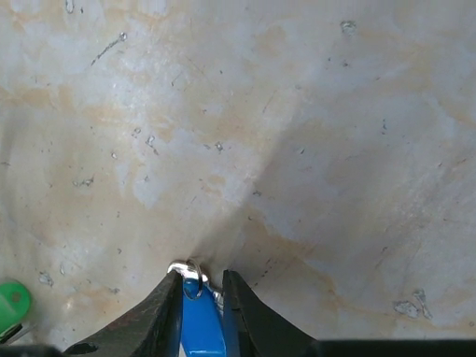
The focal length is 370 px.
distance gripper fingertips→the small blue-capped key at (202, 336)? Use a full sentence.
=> Distance from the claw tips to the small blue-capped key at (202, 336) is estimated at 3.2 cm.
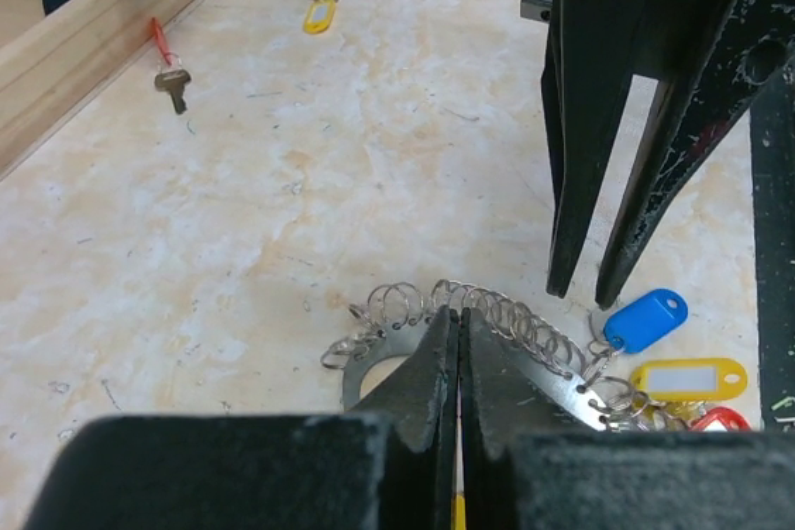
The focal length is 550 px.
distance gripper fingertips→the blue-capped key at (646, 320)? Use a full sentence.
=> Distance from the claw tips to the blue-capped key at (646, 320) is estimated at 15.2 cm.
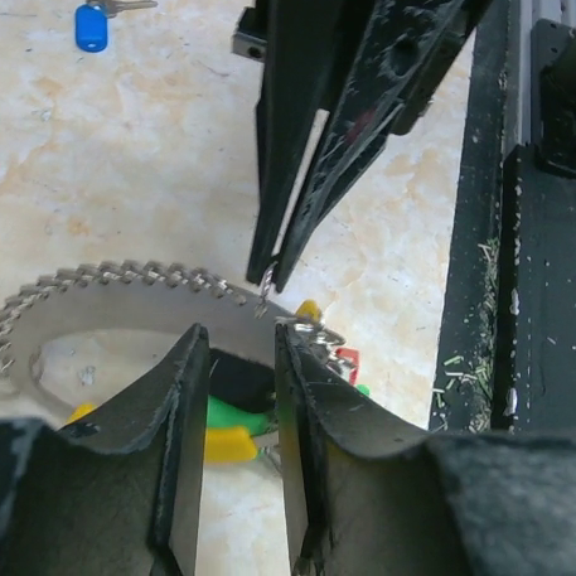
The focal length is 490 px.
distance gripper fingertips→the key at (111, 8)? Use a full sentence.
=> Distance from the claw tips to the key at (111, 8) is estimated at 32.1 cm.
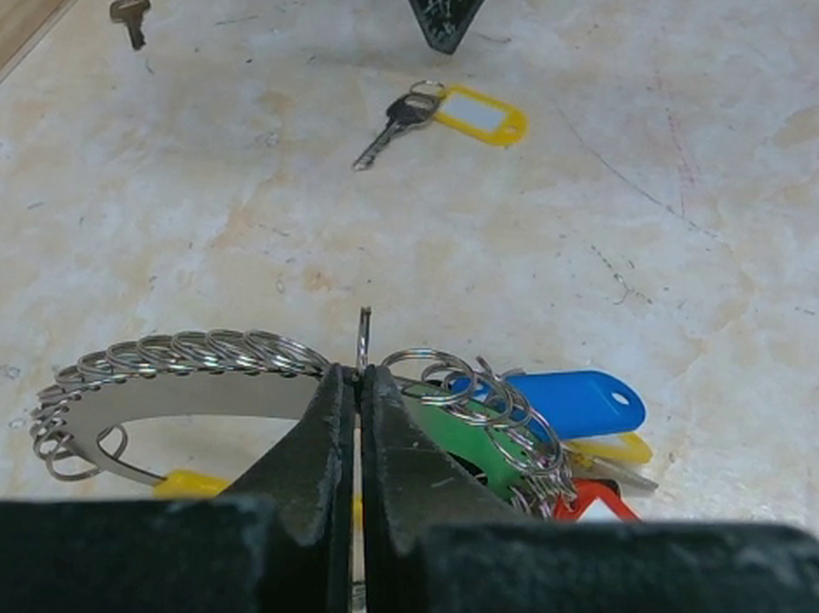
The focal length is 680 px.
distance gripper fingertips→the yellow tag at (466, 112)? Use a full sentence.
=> Distance from the claw tips to the yellow tag at (466, 112) is estimated at 20.4 cm.
